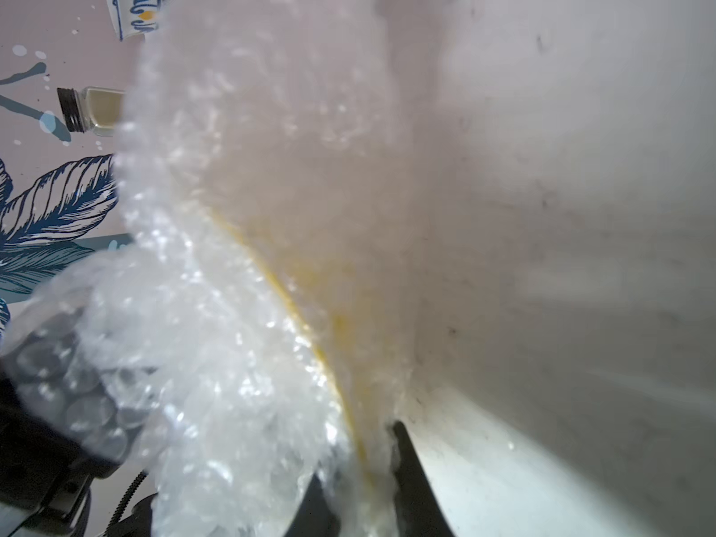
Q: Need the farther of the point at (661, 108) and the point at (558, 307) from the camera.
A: Between the point at (558, 307) and the point at (661, 108), the one that lies farther from the camera is the point at (558, 307).
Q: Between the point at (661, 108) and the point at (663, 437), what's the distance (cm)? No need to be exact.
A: The point at (663, 437) lies at a distance from the point at (661, 108) of about 6 cm.
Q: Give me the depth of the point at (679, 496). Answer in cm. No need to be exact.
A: Seen from the camera, the point at (679, 496) lies at a depth of 6 cm.
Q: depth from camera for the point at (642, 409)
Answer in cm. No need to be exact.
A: Judging by eye, the point at (642, 409) is 7 cm from the camera.
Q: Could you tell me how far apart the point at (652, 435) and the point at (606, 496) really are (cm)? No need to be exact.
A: The distance from the point at (652, 435) to the point at (606, 496) is 2 cm.
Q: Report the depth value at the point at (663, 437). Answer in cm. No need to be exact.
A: Seen from the camera, the point at (663, 437) lies at a depth of 6 cm.
